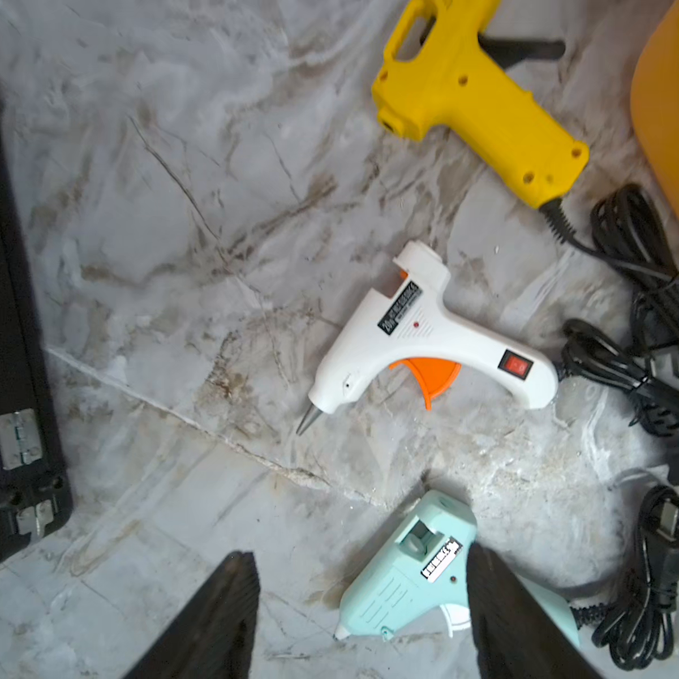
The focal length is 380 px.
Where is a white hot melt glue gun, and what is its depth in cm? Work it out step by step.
Location: (401, 329)
Edge pixels: (409, 241), (428, 409)
Apparent size = sqrt((428 - 409)^2 + (409 - 241)^2) = 169 px
Real size: about 9.2 cm
Depth = focal length * real size / apparent size = 380 * 9.2 / 169 = 20.7 cm
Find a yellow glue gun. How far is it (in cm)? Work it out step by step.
Location: (450, 88)
Edge pixels: (391, 36), (562, 128)
Apparent size = sqrt((562 - 391)^2 + (128 - 36)^2) = 194 px
Real size: about 9.9 cm
Depth = focal length * real size / apparent size = 380 * 9.9 / 194 = 19.4 cm
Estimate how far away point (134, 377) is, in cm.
26.4
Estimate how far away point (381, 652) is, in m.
0.258
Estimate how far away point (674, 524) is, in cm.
19.6
